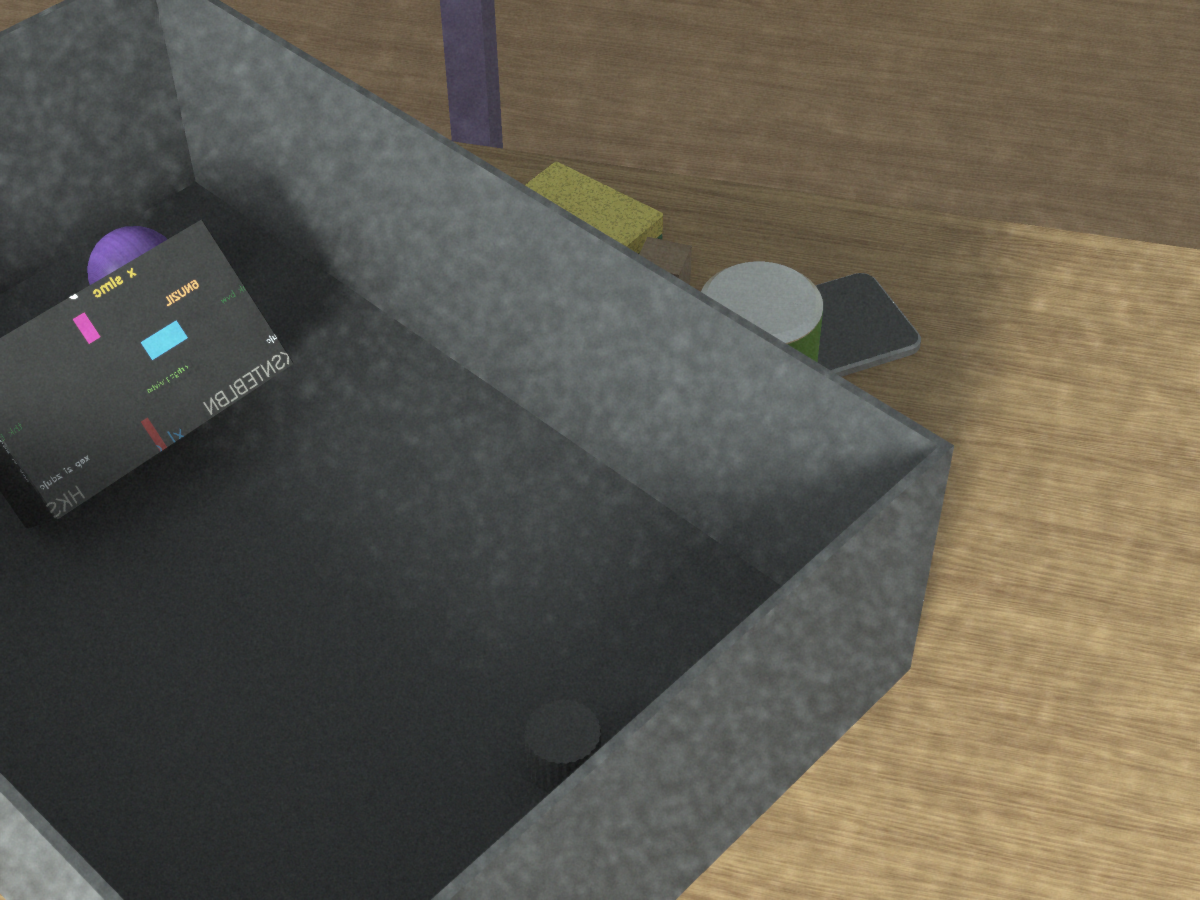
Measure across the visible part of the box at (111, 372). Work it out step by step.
True size ≈ 9.4 cm
Opposite edges: (66, 300), (161, 449)
Size in pixels = √((161 - 66)² + (449 - 300)²) = 177 px
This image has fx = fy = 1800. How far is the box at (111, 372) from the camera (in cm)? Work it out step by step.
Depth = focal length · true size / size in pixels = 1800 · 9.4 / 177 = 95.6 cm
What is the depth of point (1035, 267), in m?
1.152
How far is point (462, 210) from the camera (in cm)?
99.2
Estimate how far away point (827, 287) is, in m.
1.129
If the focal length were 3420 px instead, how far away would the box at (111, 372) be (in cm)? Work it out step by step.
Depth = focal length · true size / size in pixels = 3420 · 9.4 / 177 = 181.6 cm
